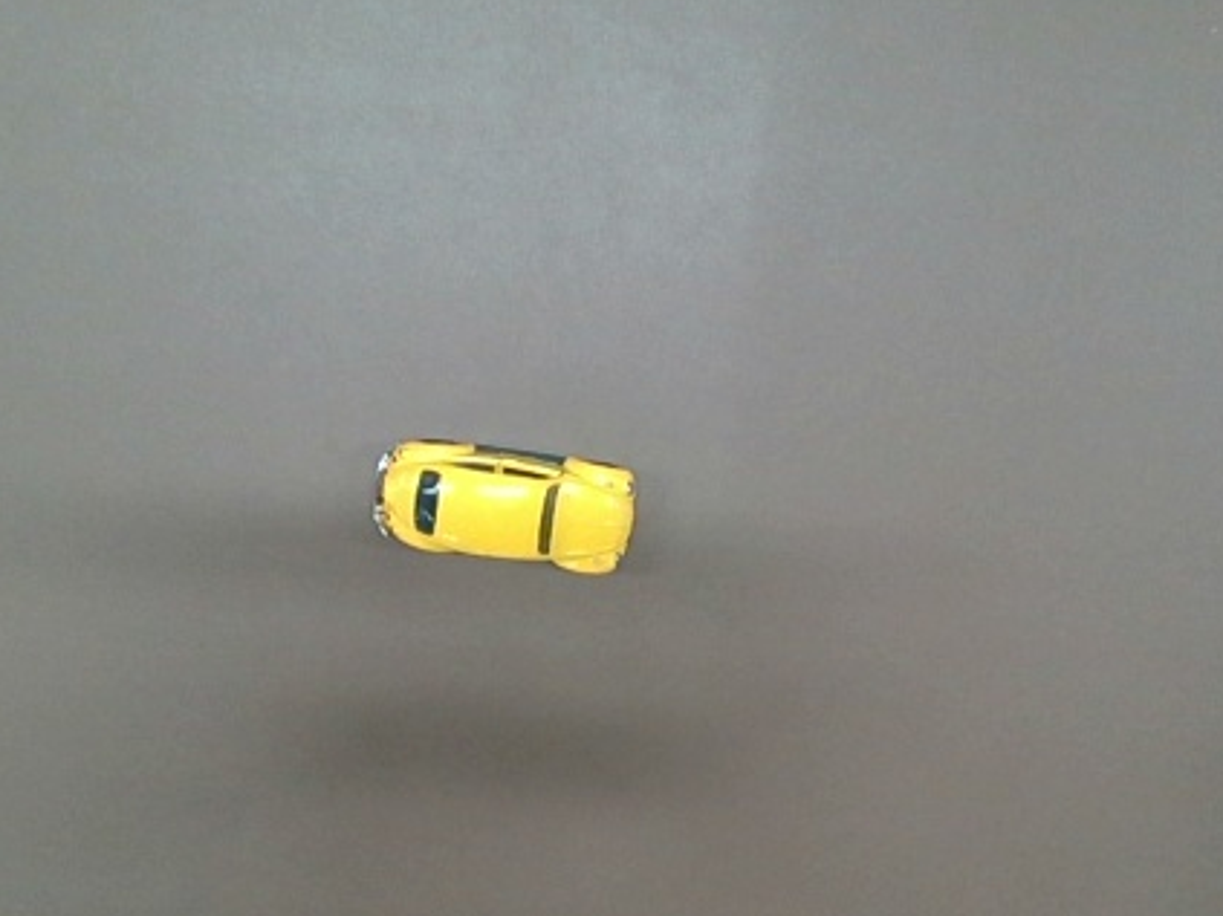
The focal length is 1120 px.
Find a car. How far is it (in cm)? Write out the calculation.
Pixel: (501, 507)
Edges: (378, 487), (633, 523)
Size in pixels = √((633 - 378)² + (523 - 487)²) = 258 px
Physical size ≈ 10.7 cm
Depth = focal length · physical size / size in pixels = 1120 · 10.7 / 258 = 46.4 cm
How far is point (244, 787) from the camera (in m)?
0.511
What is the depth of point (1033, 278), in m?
0.489
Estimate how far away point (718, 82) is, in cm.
46.1
